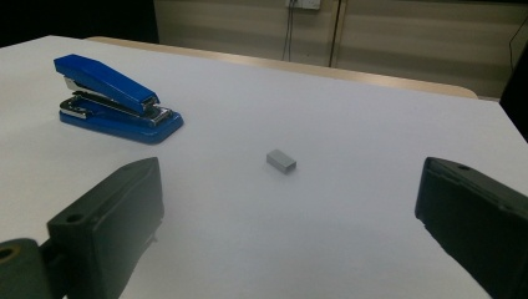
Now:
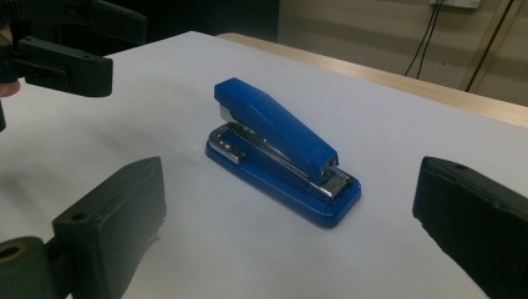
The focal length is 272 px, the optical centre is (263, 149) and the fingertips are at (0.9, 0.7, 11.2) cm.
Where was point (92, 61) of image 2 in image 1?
out of view
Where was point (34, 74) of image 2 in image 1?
out of view
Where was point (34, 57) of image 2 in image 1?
out of view
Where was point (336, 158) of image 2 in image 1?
[156, 98]
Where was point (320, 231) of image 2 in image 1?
[149, 146]
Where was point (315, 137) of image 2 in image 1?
[137, 84]
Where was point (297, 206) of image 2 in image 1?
[132, 135]
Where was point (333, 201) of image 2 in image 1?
[154, 124]
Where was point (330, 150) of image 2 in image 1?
[148, 91]
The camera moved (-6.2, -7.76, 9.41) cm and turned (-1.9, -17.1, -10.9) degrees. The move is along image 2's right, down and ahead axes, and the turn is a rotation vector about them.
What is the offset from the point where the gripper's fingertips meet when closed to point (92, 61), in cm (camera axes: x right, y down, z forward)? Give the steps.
Same point in image 1: out of view, so can't triangulate
Estimated depth ≈ 13.9 cm
Right of the camera = (x − centre x) × depth ÷ focal length = (92 − 263) × 13.9 ÷ 272 = -8.7 cm
Down from the camera = (y − centre y) × depth ÷ focal length = (61 − 149) × 13.9 ÷ 272 = -4.5 cm
From the fingertips = (right, down, depth) − fingertips = (-8.7, -4.5, 13.9) − (0.9, 0.7, 11.2) = (-9.6, -5.2, 2.7) cm
Between the fingers? no
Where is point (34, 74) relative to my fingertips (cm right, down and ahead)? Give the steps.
Same point in image 1: out of view, so can't triangulate
Estimated depth ≈ 13.6 cm
Right of the camera ≈ -11.6 cm
Down from the camera ≈ -3.8 cm
From the fingertips = (right, down, depth) − fingertips = (-11.6, -3.8, 13.6) − (0.9, 0.7, 11.2) = (-12.5, -4.5, 2.4) cm
Between the fingers? no
